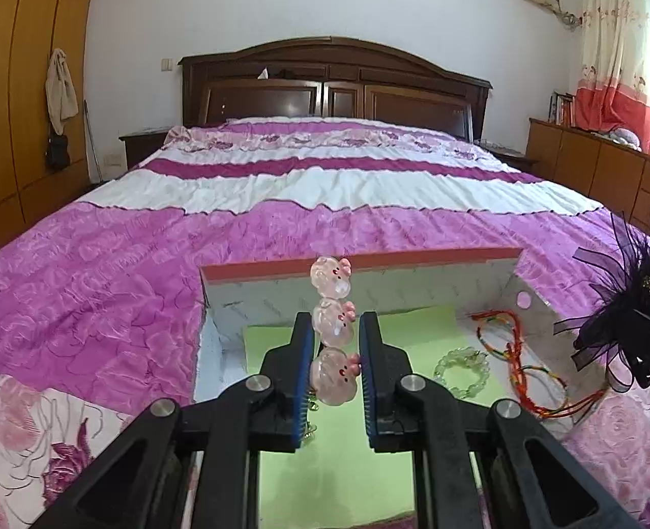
**Find the bed. Give the pixel, then the depth in meters.**
<289, 187>, 0.601 meters

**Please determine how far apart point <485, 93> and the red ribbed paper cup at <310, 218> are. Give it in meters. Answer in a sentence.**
I can't see the red ribbed paper cup here.

**The white wall at <238, 9> or point <308, 243>, farther from camera? Answer in a sentence.**
The white wall at <238, 9> is further.

